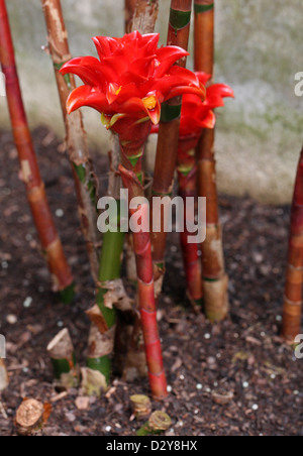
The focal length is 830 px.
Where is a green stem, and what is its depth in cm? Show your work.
Pixel: (107, 276)
Edges: (107, 383), (117, 206)
Size in the image = √((117 - 107)² + (383 - 206)²) = 177 px
Real size ≈ 17.8 cm
Distance from the camera = focal length · real size / size in the image = 830 · 17.8 / 177 = 83.5 cm
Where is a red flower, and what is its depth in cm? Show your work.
Pixel: (130, 80)
Edges: (62, 73), (194, 74)
Size in the image = √((194 - 62)² + (74 - 73)²) = 132 px
Real size ≈ 10.5 cm
Distance from the camera = focal length · real size / size in the image = 830 · 10.5 / 132 = 66.0 cm
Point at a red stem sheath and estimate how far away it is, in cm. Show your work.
Pixel: (145, 291)
Edges: (131, 172), (160, 397)
Size in the image = √((160 - 131)² + (397 - 172)²) = 227 px
Real size ≈ 21.7 cm
Distance from the camera = focal length · real size / size in the image = 830 · 21.7 / 227 = 79.3 cm
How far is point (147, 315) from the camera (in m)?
0.797
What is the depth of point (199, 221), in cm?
91.3
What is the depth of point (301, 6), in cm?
102.1
